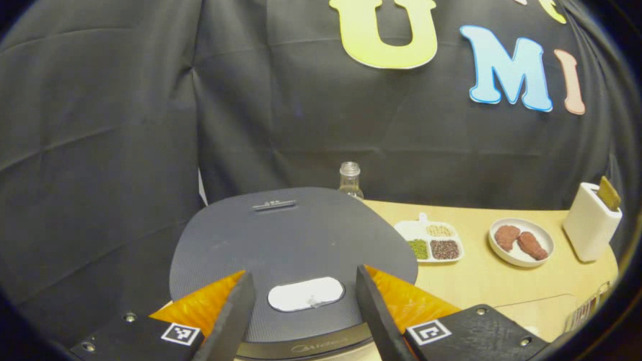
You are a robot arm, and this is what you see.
Prompt: Tell me how far into the scene the surface at <120, 110> sits, measured from the camera.
Response: Around 48.2 centimeters

Prompt: What is the distance between the camera and the surface at <500, 146>?
Response: Around 59.7 centimeters

Prompt: Distance of the surface at <392, 319> from camera < 3.8 centimeters? Yes or no?
Response: No

Prompt: Which is closer: the surface at <464, 70>, the surface at <158, 192>?
Response: The surface at <464, 70>

Prompt: Estimate the true distance between the surface at <120, 110> and the surface at <392, 56>.
Response: Around 85.9 centimeters

Prompt: depth from camera for the surface at <371, 137>
Response: Around 69.9 centimeters

